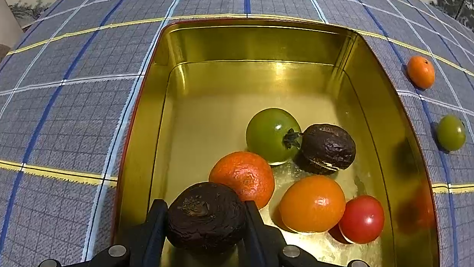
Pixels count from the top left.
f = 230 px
Input: In the picture, would the dark wrinkled fruit at x=206, y=215 be moved right or left to get to the red tomato at x=362, y=221? Return JSON.
Output: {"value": "right"}
Input: is the dark wrinkled fruit at x=206, y=215 more than 2 cm across
Return JSON.
Output: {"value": true}
Input: Which side of the image would the red tomato at x=362, y=221 move toward on its way to the tangerine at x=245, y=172, the left or the right? Return JSON.
Output: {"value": "left"}
Input: Tell me whether the green tomato at x=268, y=126 needs to go down or up in the image to reach the dark wrinkled fruit at x=206, y=215. Return JSON.
Output: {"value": "down"}
Input: Picture-wise, is the red tomato at x=362, y=221 up or down from the green tomato at x=268, y=126? Return JSON.
Output: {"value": "down"}
Input: Down or up in the picture: which way must the tangerine go to end up at the dark wrinkled fruit at x=206, y=215? Return JSON.
Output: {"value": "down"}
Input: Judging by the photo, is the red tomato at x=362, y=221 more to the left or more to the right than the green tomato at x=268, y=126? Return JSON.
Output: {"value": "right"}
